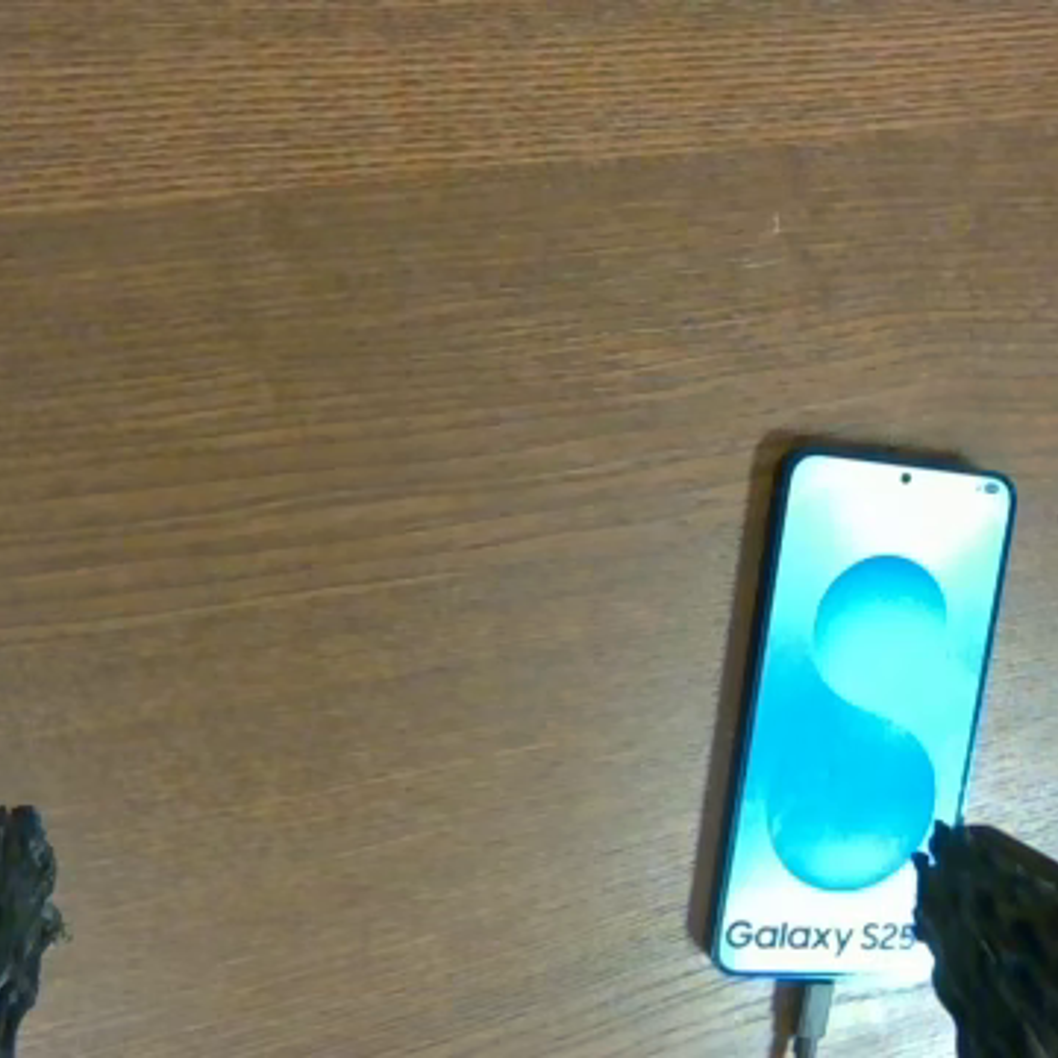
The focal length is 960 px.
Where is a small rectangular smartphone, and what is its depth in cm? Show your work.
Position in the image: (889, 539)
Edges: (818, 978), (901, 462)
Span in the image = √((901 - 818)² + (978 - 462)²) = 523 px
Physical span ≈ 15.9 cm
Distance = focal length · physical span / span in the image = 960 · 15.9 / 523 = 29.2 cm
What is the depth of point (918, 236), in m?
0.281
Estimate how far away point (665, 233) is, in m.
0.265
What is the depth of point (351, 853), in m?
0.265
